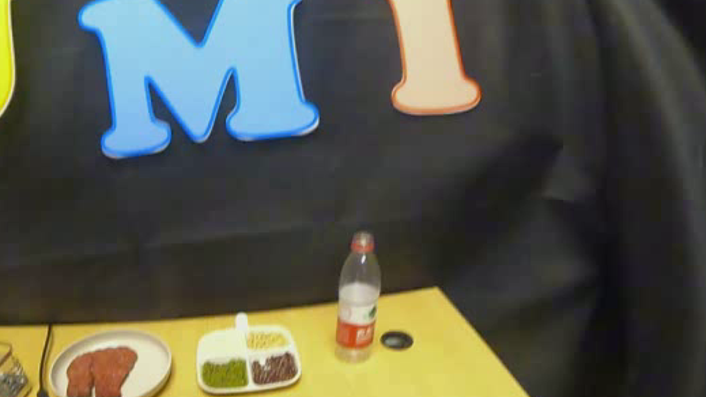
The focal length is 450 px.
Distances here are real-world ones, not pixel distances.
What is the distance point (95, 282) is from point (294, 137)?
1.446 ft

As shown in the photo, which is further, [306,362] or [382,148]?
[382,148]

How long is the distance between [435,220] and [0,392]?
0.793 metres

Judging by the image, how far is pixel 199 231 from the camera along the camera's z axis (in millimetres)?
672

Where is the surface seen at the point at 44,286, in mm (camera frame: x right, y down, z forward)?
(-532, 171, 606)

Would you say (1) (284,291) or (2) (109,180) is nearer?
(2) (109,180)

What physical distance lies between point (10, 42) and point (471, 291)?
0.975 metres

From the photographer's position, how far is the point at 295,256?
0.735 meters

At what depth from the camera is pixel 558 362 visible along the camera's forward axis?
2.916 feet

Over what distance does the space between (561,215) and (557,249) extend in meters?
0.077

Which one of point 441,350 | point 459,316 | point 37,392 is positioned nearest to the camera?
point 37,392

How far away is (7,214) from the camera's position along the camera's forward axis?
551mm

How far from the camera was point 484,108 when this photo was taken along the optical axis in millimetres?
765

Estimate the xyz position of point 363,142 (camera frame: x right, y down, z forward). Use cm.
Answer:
(2.1, -10.4, 71.8)

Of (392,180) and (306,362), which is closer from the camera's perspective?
(306,362)

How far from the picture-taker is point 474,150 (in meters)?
0.778

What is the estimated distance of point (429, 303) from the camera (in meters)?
0.802

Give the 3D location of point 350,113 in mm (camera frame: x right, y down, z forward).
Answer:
(1, -155, 699)

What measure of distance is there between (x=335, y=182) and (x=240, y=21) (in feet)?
1.086

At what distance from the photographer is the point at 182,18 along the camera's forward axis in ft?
1.916

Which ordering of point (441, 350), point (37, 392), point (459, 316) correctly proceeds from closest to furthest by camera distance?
point (37, 392) → point (441, 350) → point (459, 316)

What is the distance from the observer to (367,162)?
0.728 meters

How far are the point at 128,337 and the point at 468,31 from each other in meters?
0.855
